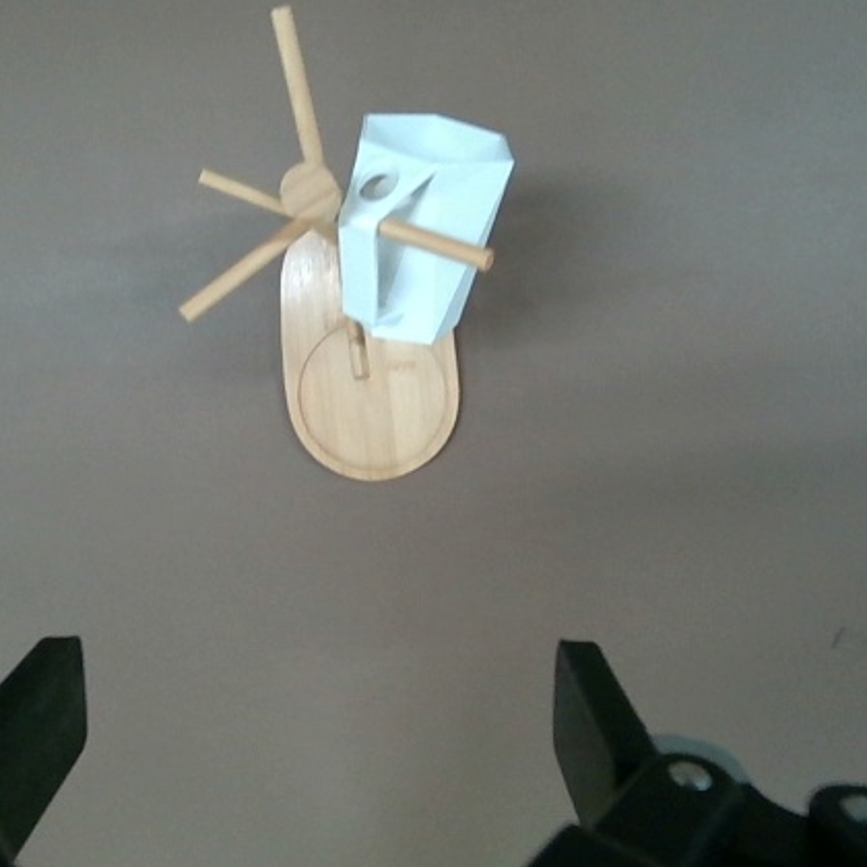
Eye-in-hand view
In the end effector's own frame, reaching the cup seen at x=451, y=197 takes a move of 4.9 centimetres to the right, 13.4 centimetres up and 23.6 centimetres forward.
